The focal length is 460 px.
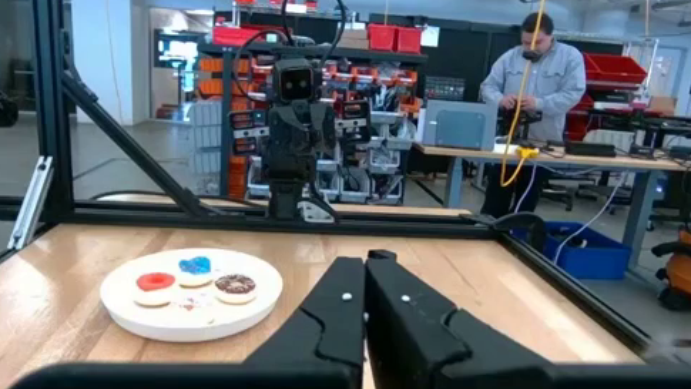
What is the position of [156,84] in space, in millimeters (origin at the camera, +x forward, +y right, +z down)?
(4758, -2018, -1166)

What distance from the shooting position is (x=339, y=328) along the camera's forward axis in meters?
0.068

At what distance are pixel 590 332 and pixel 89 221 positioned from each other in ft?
2.270

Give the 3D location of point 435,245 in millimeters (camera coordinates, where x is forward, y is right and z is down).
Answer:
(727, 137, 79)

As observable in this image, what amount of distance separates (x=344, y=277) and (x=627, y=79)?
14.642 feet

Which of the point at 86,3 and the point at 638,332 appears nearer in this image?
the point at 638,332

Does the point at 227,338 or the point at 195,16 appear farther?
the point at 195,16

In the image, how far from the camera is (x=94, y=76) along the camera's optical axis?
179.96 inches

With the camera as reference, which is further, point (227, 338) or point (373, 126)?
point (373, 126)

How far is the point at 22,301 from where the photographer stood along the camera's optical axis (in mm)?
458

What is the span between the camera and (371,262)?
100 millimetres

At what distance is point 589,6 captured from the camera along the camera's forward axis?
4.803 metres

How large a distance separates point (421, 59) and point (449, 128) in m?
0.357

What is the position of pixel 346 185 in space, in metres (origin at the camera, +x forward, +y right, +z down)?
(2.378, 0.002, -0.044)

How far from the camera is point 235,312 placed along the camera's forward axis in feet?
1.464

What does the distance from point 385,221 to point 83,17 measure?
4.945 m

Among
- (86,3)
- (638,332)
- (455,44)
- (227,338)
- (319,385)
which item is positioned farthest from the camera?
(86,3)

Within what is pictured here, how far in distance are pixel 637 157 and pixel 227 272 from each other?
99.76 inches

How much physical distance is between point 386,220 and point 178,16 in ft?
15.418

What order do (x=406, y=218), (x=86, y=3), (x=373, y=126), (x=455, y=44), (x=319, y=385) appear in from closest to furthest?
(x=319, y=385) < (x=406, y=218) < (x=373, y=126) < (x=455, y=44) < (x=86, y=3)

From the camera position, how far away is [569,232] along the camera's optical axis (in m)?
2.730

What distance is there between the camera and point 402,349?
74 mm

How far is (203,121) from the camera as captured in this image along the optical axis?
2.509m
